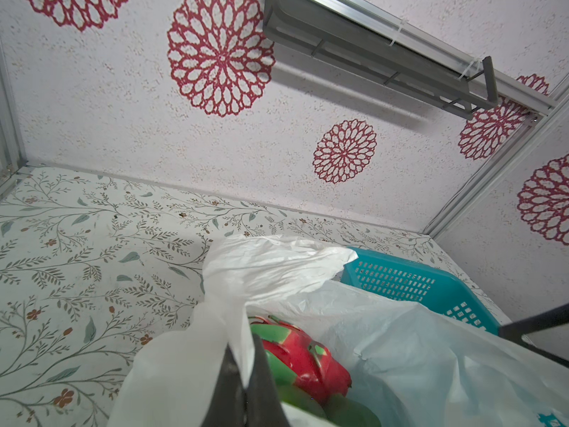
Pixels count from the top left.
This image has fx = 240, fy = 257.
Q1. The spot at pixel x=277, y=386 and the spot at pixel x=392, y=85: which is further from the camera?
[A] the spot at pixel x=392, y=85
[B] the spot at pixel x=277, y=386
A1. A

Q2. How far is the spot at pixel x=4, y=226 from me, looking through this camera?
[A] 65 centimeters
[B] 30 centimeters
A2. B

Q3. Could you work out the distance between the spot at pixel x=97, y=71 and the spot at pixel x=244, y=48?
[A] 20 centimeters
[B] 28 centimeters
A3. B

